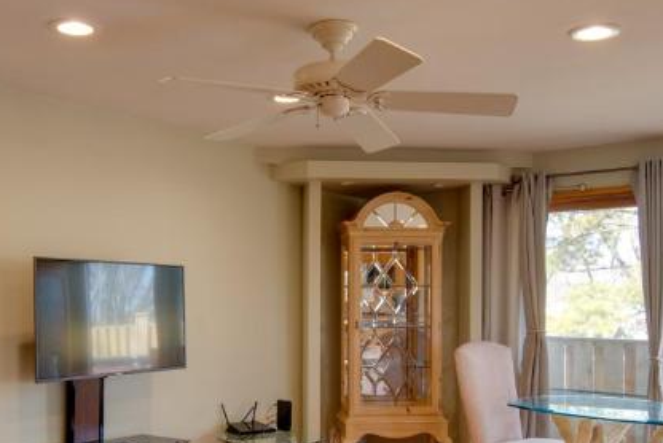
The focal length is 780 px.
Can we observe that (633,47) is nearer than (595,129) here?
Yes

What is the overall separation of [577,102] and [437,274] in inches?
65.6

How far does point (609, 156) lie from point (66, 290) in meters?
3.57

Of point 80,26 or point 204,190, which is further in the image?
point 204,190

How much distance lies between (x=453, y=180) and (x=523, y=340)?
1.20 metres

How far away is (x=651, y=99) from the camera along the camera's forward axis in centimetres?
412

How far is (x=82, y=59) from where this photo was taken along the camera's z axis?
3.33 meters

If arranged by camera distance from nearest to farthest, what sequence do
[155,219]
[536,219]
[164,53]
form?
[164,53] → [155,219] → [536,219]

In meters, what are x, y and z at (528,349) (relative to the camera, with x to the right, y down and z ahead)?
(1.34, 0.90, 5.34)

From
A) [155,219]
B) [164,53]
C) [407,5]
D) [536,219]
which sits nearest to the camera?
[407,5]

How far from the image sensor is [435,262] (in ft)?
17.7

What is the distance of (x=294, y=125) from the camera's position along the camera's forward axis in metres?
4.58

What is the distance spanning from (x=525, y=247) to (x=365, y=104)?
2952 millimetres

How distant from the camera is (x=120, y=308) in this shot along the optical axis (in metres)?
3.87

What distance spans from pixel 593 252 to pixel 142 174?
120 inches

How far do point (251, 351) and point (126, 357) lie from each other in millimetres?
1298

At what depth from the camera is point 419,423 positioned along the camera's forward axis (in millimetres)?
5186

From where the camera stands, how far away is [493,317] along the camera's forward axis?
541 centimetres

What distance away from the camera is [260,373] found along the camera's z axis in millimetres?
5106

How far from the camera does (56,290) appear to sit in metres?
3.56

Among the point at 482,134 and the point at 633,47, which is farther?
the point at 482,134

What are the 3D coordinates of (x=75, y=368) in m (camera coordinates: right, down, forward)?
(-1.22, 0.71, 3.59)

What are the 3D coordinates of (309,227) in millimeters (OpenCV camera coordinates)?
(-155, 53, 5276)
